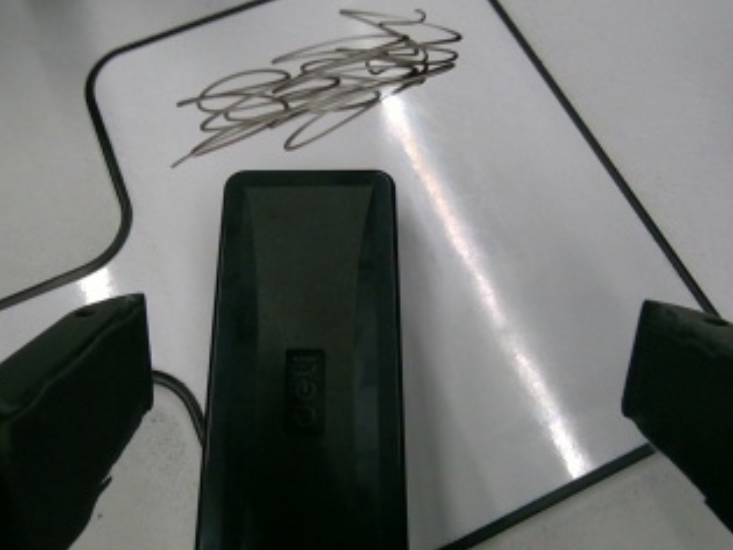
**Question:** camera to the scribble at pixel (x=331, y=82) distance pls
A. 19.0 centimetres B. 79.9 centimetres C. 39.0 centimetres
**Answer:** A

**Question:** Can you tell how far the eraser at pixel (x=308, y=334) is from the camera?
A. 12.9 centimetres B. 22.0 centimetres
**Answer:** A

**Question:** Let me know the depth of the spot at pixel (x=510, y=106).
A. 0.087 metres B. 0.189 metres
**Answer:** B

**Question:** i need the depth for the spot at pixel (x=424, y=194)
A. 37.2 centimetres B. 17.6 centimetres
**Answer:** B

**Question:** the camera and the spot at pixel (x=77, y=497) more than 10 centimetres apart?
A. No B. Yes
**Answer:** A

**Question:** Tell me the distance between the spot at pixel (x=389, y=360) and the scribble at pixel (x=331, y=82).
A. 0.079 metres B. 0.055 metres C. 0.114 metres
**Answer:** C

